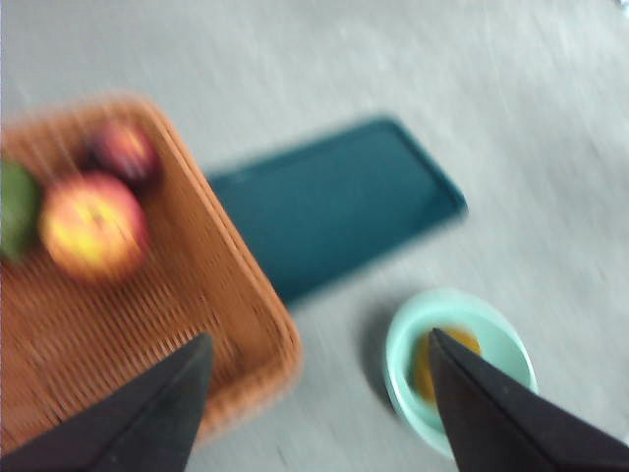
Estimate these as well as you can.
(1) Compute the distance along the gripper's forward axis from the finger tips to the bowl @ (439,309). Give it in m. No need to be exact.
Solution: 0.23
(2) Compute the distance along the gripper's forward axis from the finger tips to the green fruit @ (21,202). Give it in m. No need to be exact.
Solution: 0.21
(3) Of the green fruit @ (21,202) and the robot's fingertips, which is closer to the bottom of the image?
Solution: the robot's fingertips
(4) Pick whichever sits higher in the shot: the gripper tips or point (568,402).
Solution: the gripper tips
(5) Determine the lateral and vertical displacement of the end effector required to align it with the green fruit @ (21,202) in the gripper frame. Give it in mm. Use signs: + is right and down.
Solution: (-222, +20)
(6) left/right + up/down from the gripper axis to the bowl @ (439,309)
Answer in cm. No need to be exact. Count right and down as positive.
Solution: (+10, +12)
